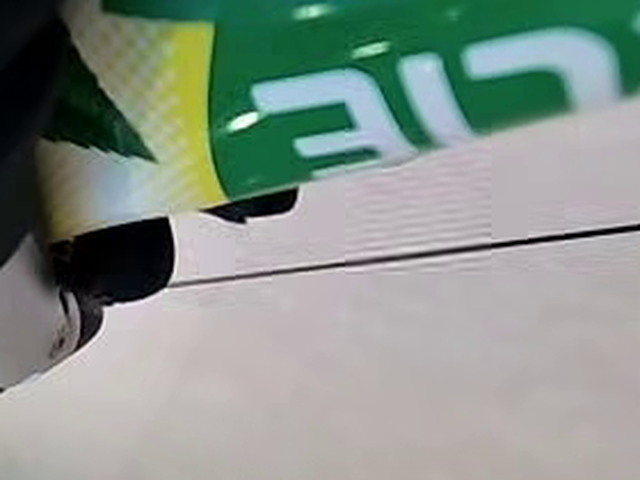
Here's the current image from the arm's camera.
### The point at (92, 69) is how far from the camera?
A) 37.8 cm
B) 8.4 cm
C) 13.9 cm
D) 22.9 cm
B) 8.4 cm

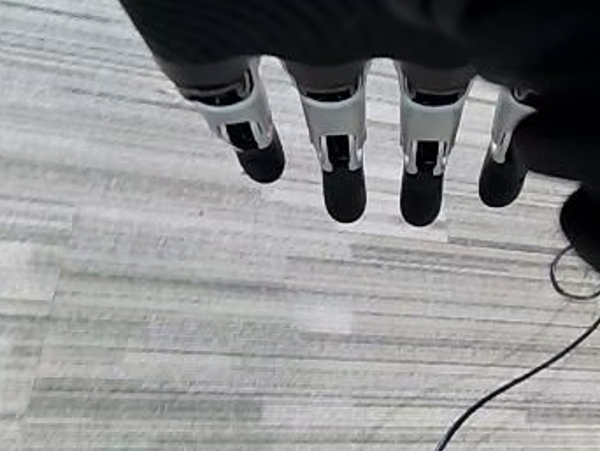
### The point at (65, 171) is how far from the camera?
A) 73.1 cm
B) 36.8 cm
A) 73.1 cm

